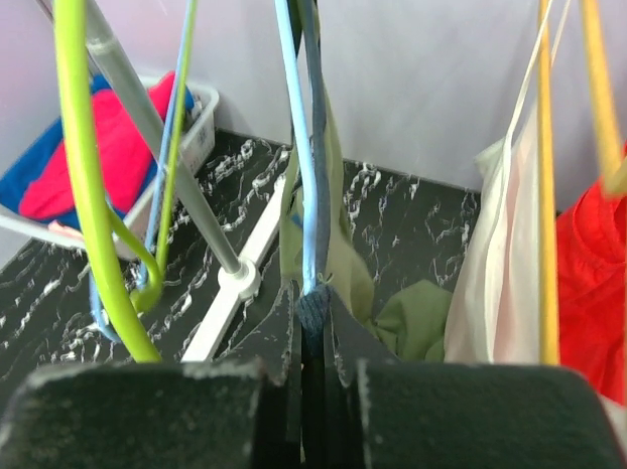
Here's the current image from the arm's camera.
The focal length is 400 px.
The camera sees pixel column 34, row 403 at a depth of 3.3 centimeters.
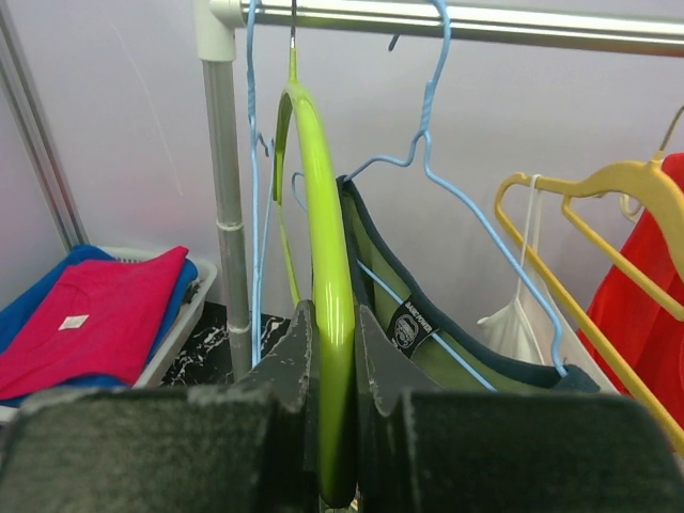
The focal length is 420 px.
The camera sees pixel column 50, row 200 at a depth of 71.9 centimeters.
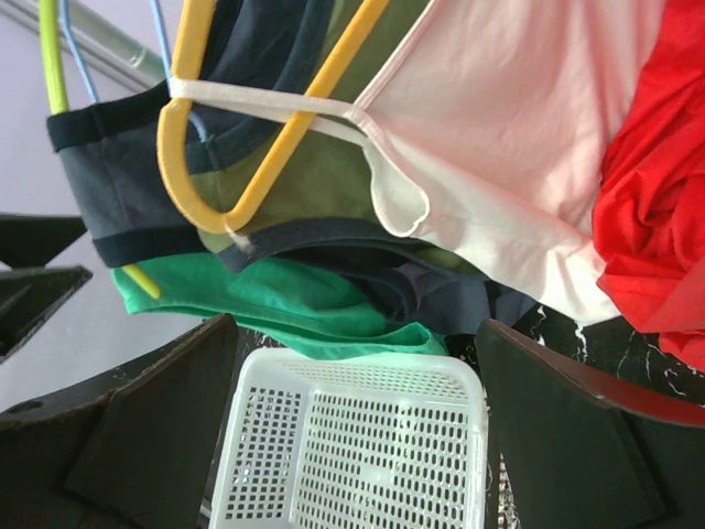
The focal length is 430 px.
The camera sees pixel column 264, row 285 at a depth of 33.7 centimeters.
